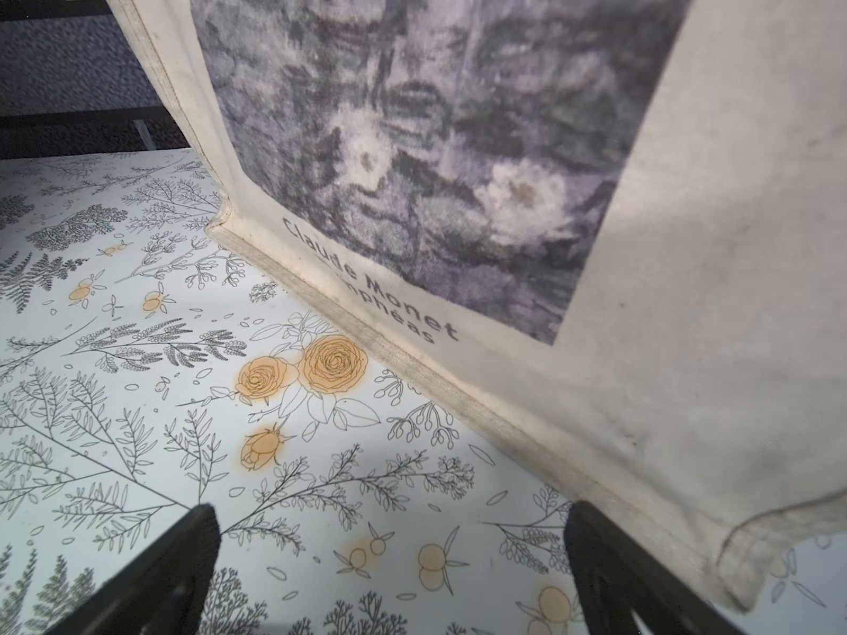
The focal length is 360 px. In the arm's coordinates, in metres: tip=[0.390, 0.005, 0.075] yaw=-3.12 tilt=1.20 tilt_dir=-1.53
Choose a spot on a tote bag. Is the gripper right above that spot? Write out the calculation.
Tote bag: pixel (672, 192)
Where the gripper would land: (397, 568)
Error right in the picture ≈ 0.058 m
Error up in the picture ≈ 0.039 m
Picture right, in the arm's axes = (cos(yaw), sin(yaw)) = (cos(-3.12), sin(-3.12)) = (-1.000, -0.022)
Picture up, in the arm's axes = (-sin(yaw), cos(yaw)) = (0.022, -1.000)
Move = error right · picture right + error up · picture up = 0.058 · (-1.000, -0.022) + 0.039 · (0.022, -1.000) = (-0.057, -0.040) m
Goal = tip + move = (0.390, 0.005) + (-0.057, -0.040) = (0.333, -0.035) m
Distance to move = √((-0.057)² + (-0.040)²) = 0.070 m
Lined up (within 0.02 m)? 0.070 ≥ 0.02, so no
